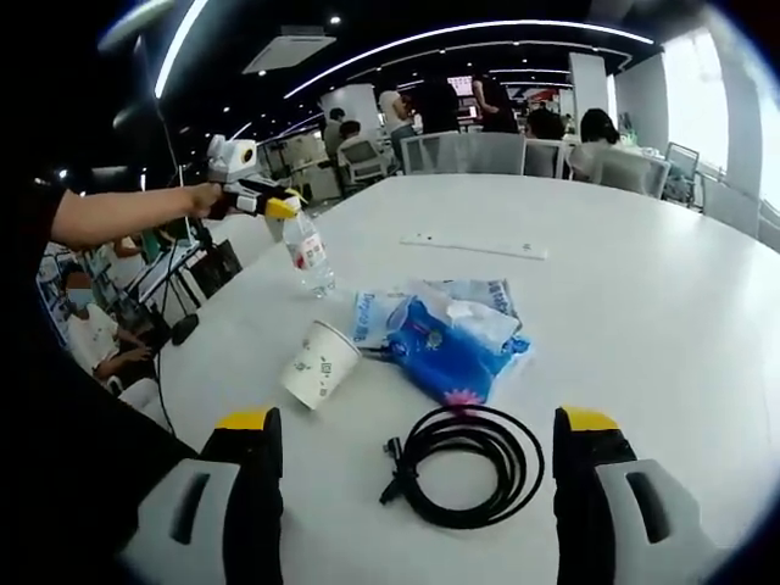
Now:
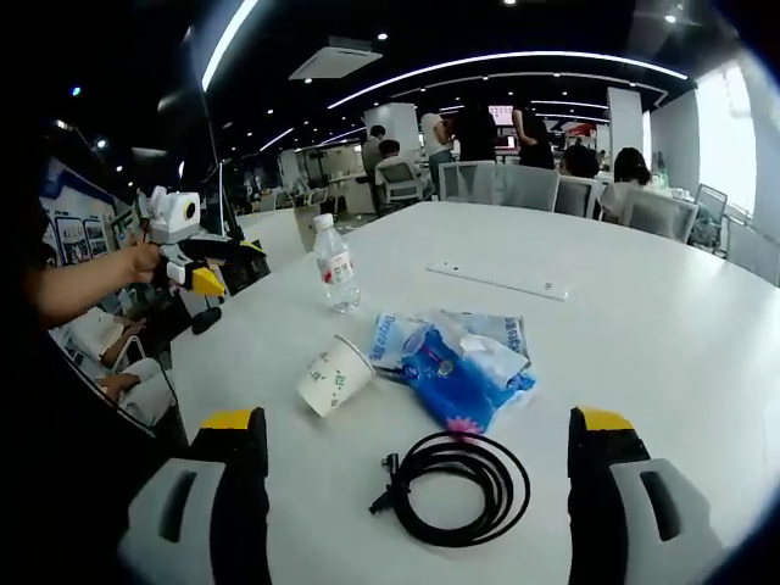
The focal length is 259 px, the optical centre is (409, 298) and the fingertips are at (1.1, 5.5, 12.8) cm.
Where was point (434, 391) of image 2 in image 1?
[426, 366]
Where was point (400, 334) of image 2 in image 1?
[382, 311]
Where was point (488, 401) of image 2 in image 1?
[484, 369]
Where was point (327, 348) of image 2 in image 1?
[308, 335]
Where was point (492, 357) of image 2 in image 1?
[482, 322]
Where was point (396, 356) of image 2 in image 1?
[381, 334]
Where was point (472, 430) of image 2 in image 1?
[472, 402]
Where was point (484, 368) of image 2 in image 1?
[475, 335]
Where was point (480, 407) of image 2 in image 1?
[477, 376]
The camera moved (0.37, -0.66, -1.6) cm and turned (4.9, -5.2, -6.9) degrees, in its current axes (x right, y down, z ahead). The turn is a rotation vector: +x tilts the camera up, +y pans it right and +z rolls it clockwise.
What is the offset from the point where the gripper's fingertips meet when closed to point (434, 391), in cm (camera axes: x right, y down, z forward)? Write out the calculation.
Same point in image 1: (426, 366)
Lens distortion: small
With the camera's turn undone = (426, 366) rotated by (-4.9, 5.2, 6.9) degrees = (441, 394)
Disparity in x = 441 - 434 = 7 px, too small to triangulate
Depth by eye ~ 27.2 cm
Right of the camera ~ 2.8 cm
Down from the camera ~ 10.4 cm
From the fingertips = (right, down, depth) - fingertips = (2.8, 10.4, 27.2) - (1.1, 5.5, 12.8) = (1.7, 4.9, 14.4) cm
Would closing now pinch that exact spot? no
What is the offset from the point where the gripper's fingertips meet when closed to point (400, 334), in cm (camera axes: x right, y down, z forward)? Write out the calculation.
Same point in image 1: (382, 311)
Lens distortion: small
With the camera's turn undone = (382, 311) rotated by (-4.9, 5.2, 6.9) degrees = (403, 331)
Disparity in x = 403 - 400 = 3 px, too small to triangulate
Depth by eye ~ 37.7 cm
Right of the camera = (x - centre x) * depth / focal length = (400 - 409) * 37.7 / 259 = -1.3 cm
Down from the camera = (y - centre y) * depth / focal length = (334 - 298) * 37.7 / 259 = 5.2 cm
From the fingertips = (right, down, depth) - fingertips = (-1.3, 5.2, 37.7) - (1.1, 5.5, 12.8) = (-2.4, -0.3, 24.9) cm
Would closing now pinch that exact spot? no
